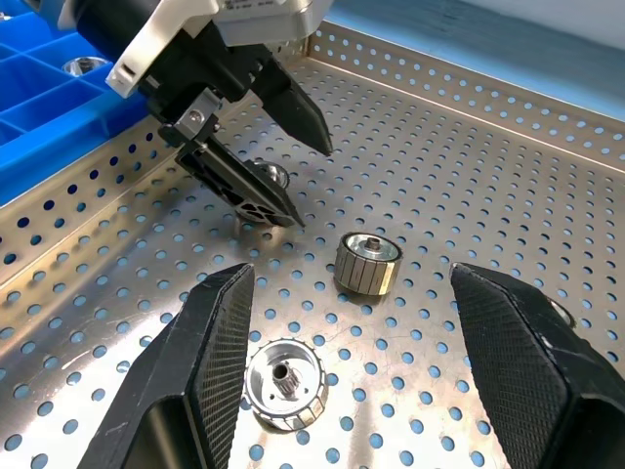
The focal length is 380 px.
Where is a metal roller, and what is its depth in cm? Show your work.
Pixel: (367, 263)
Opposite edges: (336, 254), (396, 273)
Size in pixels = sqrt((396 - 336)^2 + (273 - 254)^2) = 63 px
Physical size: about 3.5 cm
Depth = focal length * physical size / size in pixels = 380 * 3.5 / 63 = 21.1 cm
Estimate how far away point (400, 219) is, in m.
0.276
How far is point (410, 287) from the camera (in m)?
0.240
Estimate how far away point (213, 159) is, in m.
0.203
